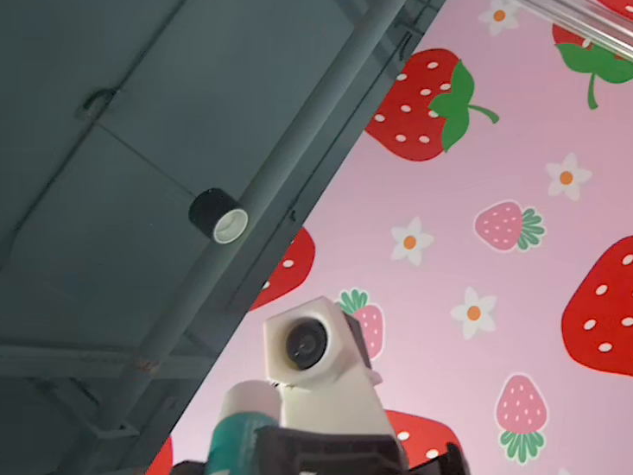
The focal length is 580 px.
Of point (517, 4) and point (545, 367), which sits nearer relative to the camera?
point (545, 367)

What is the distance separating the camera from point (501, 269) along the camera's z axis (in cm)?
76.0

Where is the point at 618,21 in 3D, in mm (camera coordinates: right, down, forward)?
(414, -285, 722)

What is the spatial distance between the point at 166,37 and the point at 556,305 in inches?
106.75

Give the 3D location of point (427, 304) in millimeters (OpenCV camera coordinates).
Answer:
(153, 86, 799)

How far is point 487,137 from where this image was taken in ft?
2.652

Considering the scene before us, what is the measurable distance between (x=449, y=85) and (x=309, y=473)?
2.477 ft

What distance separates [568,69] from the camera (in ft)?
2.529

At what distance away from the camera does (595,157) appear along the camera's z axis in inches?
28.64

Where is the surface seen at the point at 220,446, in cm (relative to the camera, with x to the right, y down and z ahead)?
(-2.3, 5.3, 17.8)

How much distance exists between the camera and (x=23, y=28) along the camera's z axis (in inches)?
105.87

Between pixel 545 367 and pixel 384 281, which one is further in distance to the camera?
pixel 384 281

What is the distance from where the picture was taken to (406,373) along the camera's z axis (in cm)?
79.3

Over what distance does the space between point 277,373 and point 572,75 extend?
675 millimetres

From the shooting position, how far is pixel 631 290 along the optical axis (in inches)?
26.42

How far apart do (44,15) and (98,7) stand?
0.204 meters

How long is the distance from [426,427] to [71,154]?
2.617 meters

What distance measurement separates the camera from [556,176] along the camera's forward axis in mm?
749

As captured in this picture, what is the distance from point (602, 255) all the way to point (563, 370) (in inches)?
5.89

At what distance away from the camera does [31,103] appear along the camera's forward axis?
9.345 ft
